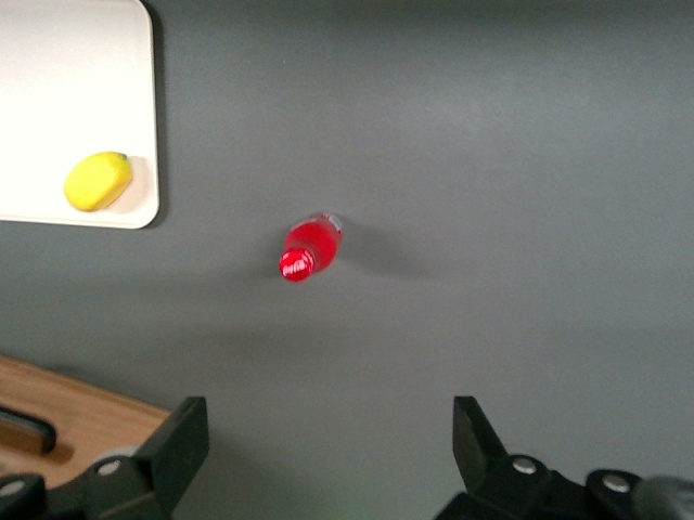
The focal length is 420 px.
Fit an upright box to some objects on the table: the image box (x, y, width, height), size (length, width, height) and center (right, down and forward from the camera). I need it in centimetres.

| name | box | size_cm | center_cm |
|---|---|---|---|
| red bottle | [279, 213, 63, 70] | [4.3, 4.0, 18.3] | [-2.9, -2.3, 42.4] |

